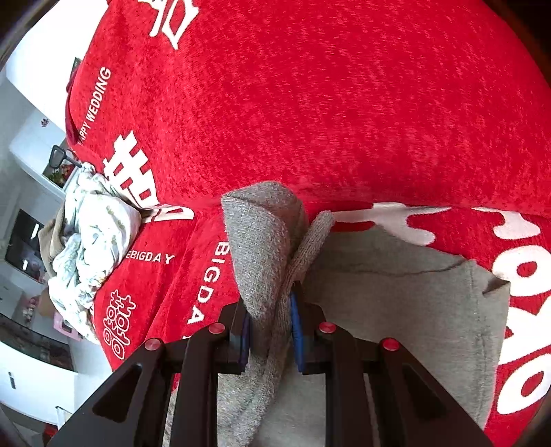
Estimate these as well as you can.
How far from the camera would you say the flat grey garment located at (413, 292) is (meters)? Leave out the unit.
0.165
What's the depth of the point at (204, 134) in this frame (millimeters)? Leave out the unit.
231
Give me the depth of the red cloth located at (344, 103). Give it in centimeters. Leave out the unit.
14.2
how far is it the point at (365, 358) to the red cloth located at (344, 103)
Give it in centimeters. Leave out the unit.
17.5
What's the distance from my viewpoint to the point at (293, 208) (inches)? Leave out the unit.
5.0
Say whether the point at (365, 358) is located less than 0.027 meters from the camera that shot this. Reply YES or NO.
NO
